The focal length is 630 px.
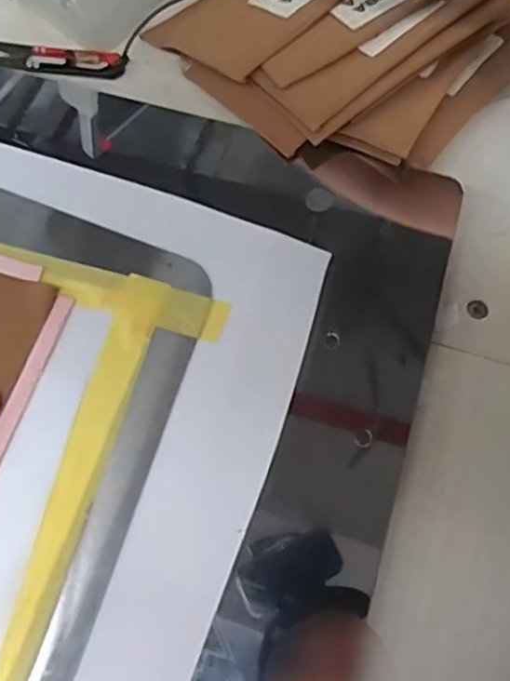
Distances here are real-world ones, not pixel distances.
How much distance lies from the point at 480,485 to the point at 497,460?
17 millimetres

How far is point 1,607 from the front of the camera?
0.307m

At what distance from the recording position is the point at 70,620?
29.3 centimetres

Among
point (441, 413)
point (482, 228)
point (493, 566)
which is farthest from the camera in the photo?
point (482, 228)

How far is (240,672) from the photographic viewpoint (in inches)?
11.23

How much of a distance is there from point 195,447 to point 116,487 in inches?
1.72

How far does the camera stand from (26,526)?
319 millimetres

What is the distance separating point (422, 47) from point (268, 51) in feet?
0.311

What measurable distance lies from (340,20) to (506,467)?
0.948 ft

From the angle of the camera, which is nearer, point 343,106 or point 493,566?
point 493,566

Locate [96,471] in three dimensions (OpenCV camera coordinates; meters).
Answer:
(-0.079, 0.065, 0.314)

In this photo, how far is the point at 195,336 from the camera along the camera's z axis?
0.340m

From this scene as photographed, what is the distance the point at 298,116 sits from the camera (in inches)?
14.82

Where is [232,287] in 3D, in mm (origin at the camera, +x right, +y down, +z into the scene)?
(-13, -30, 350)

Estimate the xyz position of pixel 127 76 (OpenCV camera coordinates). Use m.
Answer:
(-0.090, -0.186, 0.438)

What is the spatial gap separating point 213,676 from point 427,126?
1.080 feet

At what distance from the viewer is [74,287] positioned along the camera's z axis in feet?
1.153

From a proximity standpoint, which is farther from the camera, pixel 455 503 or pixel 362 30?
pixel 362 30

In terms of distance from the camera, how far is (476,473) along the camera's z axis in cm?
33.1

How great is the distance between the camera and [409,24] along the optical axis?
1.248 ft

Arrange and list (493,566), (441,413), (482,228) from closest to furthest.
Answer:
1. (493,566)
2. (441,413)
3. (482,228)

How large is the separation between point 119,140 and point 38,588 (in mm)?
465
